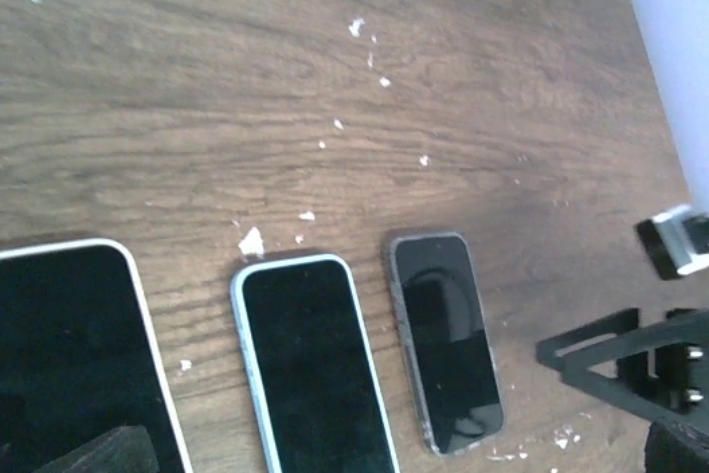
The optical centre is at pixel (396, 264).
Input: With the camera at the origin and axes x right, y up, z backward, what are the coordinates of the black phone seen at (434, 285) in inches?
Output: [1.1, -0.6, -14.7]
